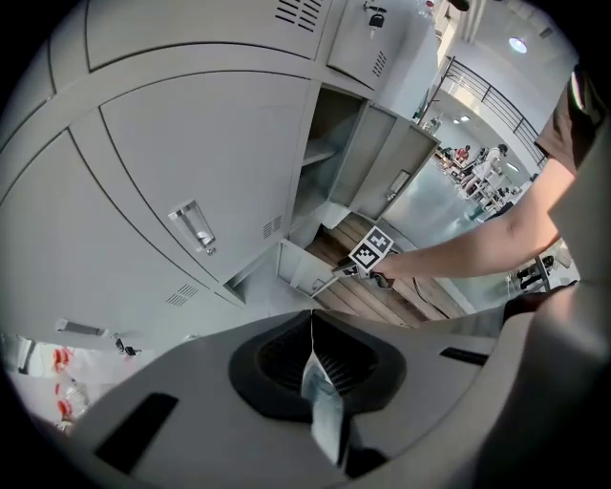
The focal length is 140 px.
How far back from the lens is the spot at pixel (341, 327)? Tell me briefly. -> 7.9 centimetres from the camera.
How far back from the lens is the spot at pixel (242, 243)? Tell me briefly. -> 34.0 centimetres from the camera.
How far back from the lens is the spot at pixel (328, 241)? Tell me briefly. -> 99.1 centimetres from the camera.
How far back from the lens is the spot at pixel (270, 115)? Tell me briefly. -> 16.5 centimetres from the camera.
How far back from the lens is the spot at pixel (306, 298)? Tell me briefly. -> 88.1 centimetres from the camera.
How far back from the lens is the spot at pixel (368, 274)? Tell me briefly. -> 34.8 centimetres from the camera.
The spot at pixel (351, 228) is how far from the camera? Tell me briefly. -> 100.6 centimetres from the camera.
